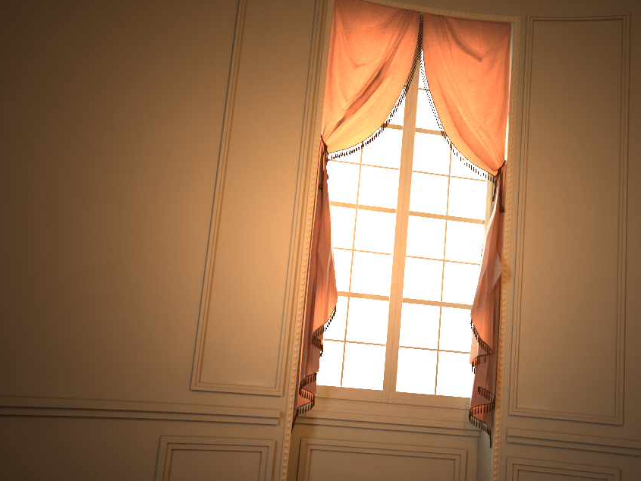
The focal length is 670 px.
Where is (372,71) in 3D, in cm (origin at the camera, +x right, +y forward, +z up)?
(36, 466, 116)

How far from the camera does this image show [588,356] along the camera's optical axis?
4245 mm

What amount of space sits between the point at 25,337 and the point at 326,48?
2631 millimetres

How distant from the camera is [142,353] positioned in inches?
151

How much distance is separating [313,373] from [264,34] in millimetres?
2223

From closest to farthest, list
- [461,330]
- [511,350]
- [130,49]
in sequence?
[130,49], [511,350], [461,330]

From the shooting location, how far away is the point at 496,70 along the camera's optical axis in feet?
15.7

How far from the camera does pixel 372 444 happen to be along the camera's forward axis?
14.4 ft

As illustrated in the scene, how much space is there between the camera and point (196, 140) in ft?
13.7

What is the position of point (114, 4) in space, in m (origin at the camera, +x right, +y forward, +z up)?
(-1.17, 3.96, 1.35)

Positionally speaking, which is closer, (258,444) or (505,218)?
(258,444)

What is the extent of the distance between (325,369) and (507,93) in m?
2.31

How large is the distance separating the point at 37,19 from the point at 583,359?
3769mm

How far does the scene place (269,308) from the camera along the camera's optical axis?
13.8 feet

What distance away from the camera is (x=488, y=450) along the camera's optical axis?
4.32 meters

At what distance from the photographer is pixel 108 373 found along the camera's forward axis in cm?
372

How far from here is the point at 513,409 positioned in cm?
426

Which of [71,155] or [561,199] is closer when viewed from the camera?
[71,155]

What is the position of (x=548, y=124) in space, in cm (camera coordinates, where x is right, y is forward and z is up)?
(159, 462, 81)

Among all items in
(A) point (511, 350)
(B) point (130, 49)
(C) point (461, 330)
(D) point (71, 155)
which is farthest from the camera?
(C) point (461, 330)

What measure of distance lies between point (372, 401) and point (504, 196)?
5.46ft

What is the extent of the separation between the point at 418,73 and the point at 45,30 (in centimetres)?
251

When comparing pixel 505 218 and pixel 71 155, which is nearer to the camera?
pixel 71 155
